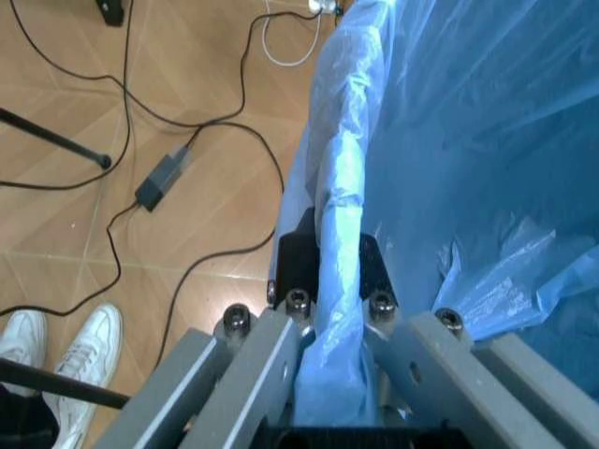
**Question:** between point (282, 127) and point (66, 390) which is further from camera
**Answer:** point (282, 127)

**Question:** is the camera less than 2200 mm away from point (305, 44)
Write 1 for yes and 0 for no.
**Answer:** 1

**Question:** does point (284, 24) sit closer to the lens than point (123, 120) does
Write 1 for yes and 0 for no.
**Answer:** 0

